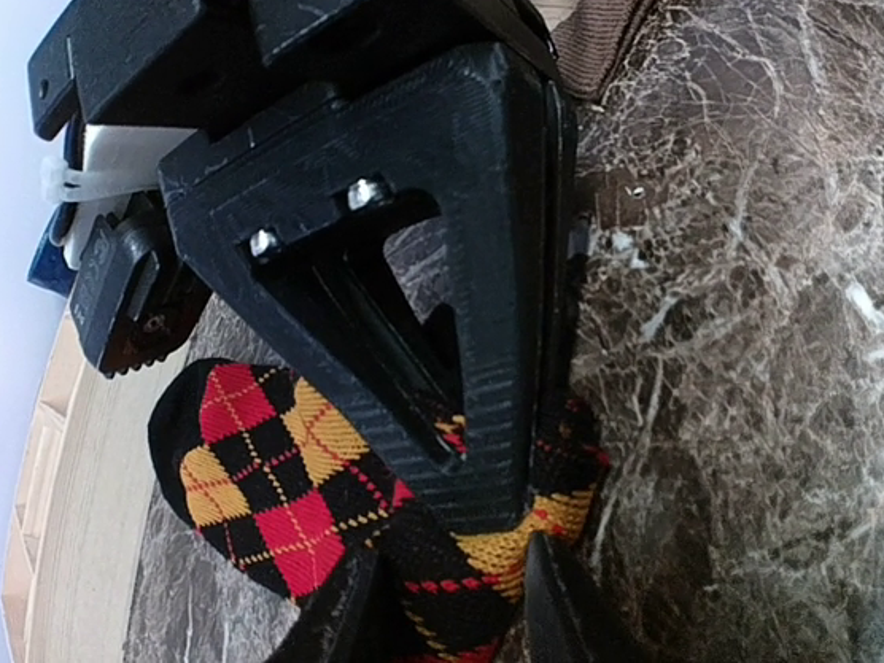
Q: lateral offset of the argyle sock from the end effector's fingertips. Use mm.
left 64
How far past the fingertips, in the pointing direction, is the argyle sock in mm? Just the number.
69
